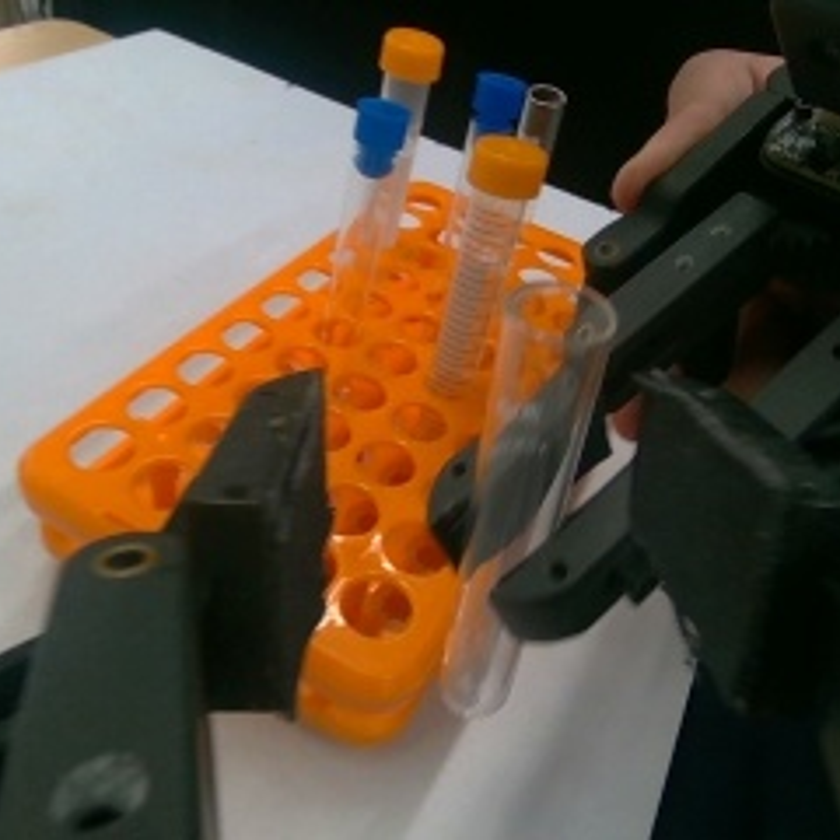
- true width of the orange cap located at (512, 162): 2.0 cm
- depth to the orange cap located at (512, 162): 20.4 cm
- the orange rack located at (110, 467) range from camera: 20.9 cm
